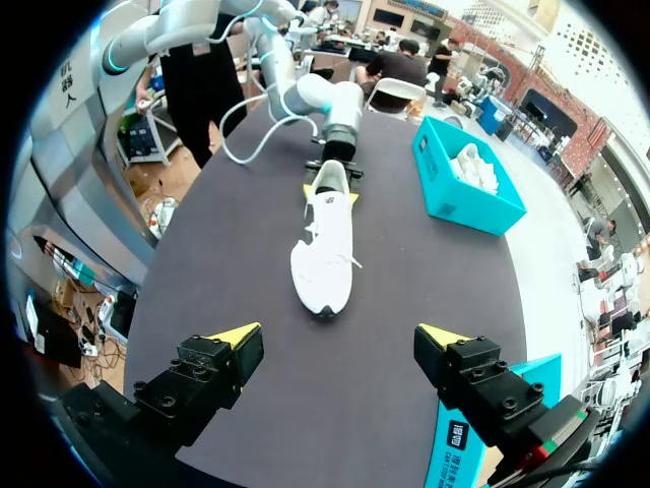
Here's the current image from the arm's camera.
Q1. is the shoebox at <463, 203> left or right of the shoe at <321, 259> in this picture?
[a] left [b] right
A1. b

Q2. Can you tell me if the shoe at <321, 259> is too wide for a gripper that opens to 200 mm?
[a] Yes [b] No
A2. b

